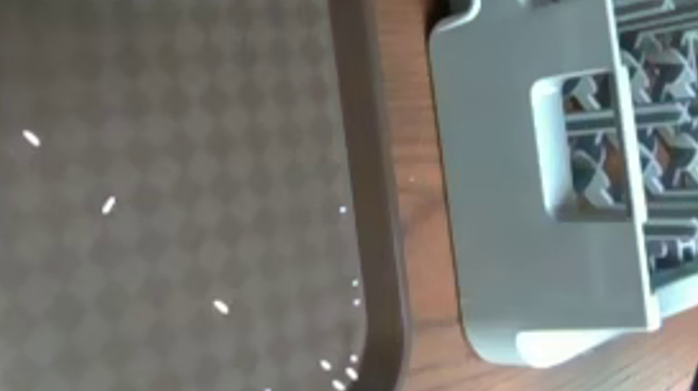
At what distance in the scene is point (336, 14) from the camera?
0.38m

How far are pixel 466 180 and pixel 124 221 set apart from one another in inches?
6.87

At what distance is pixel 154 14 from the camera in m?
0.32

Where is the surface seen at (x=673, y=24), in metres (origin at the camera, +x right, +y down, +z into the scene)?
(0.200, -0.107, 0.515)

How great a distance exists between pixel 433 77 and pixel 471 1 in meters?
0.04

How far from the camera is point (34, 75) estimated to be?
0.29 meters

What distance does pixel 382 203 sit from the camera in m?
0.38

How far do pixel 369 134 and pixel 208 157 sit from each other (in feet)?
0.26

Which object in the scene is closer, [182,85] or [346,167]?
[182,85]

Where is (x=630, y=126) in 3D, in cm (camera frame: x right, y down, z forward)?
(11.5, -2.9, 34.7)

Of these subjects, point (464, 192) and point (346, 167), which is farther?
point (464, 192)

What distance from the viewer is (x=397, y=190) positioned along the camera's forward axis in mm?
402

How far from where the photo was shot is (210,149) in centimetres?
33.4

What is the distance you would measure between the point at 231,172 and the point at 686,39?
1.095 ft

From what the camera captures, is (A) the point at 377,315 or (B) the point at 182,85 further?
(A) the point at 377,315

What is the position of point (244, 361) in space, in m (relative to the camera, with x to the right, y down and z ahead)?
(-0.043, 0.066, 0.342)

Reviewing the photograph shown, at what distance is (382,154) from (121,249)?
125 mm

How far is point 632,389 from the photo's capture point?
1.697 feet

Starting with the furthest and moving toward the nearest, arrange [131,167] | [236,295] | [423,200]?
[423,200] > [236,295] > [131,167]

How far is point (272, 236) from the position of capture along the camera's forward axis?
35.1 centimetres

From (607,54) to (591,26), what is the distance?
1.4cm

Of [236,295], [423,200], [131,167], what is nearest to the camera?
[131,167]

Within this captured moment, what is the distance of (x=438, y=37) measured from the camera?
16.17 inches
